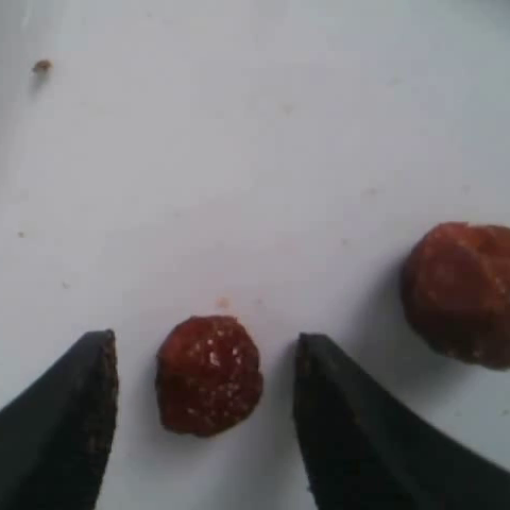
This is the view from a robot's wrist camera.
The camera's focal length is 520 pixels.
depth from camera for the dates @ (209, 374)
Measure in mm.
Estimated at 111 millimeters.

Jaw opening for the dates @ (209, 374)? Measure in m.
That'd be about 0.024 meters.

